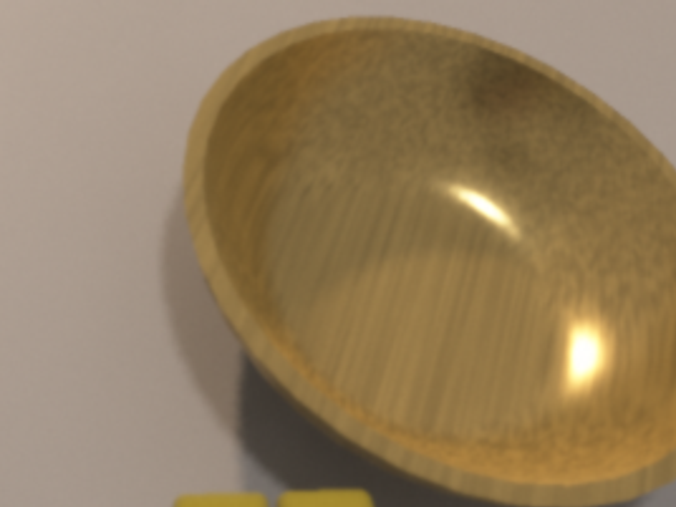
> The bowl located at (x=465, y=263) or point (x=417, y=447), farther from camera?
bowl located at (x=465, y=263)
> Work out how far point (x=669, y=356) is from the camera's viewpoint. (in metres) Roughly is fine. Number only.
0.18
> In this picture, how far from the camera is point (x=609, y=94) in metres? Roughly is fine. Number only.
0.25
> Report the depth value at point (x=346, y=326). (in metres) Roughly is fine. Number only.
0.18
